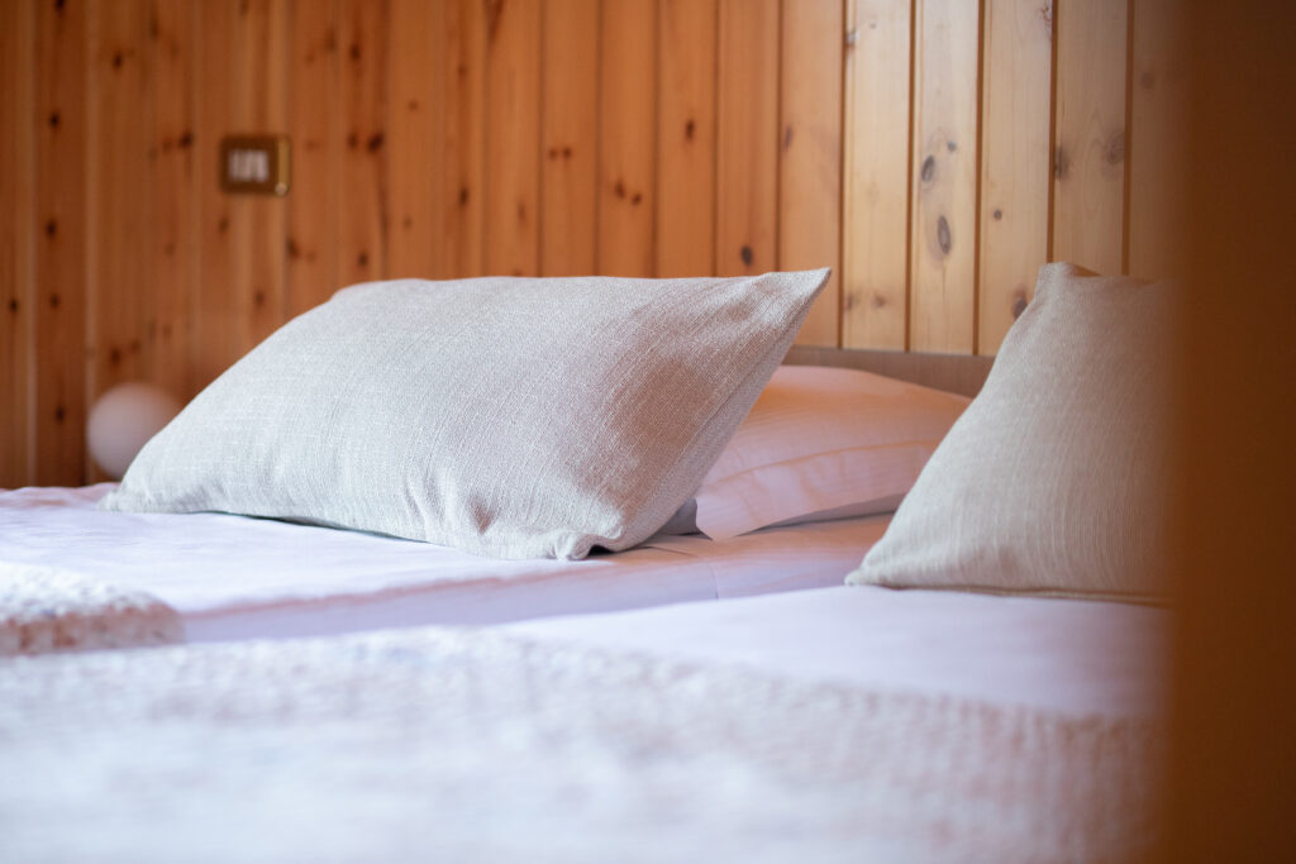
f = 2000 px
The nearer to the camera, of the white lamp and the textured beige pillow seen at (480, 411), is the textured beige pillow.
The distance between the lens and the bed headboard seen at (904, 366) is 2.11 m.
